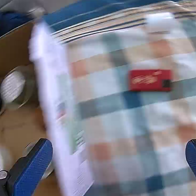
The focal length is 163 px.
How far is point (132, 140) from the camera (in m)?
0.252
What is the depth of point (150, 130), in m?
0.250
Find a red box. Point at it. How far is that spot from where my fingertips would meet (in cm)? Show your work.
Where the fingertips would meet: pixel (119, 138), depth ≈ 12.9 cm
Red box: pixel (150, 80), depth ≈ 25.6 cm
Forward = object depth - fingertip depth = 25.6 - 12.9 = 12.7 cm
Right of the fingertips ≈ 5.0 cm
Down from the fingertips ≈ -5.8 cm
Total distance = sqrt(forward^2 + right^2 + down^2) = sqrt(12.7^2 + 5.0^2 + (-5.8)^2) = 14.8 cm
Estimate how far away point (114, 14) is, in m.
0.274
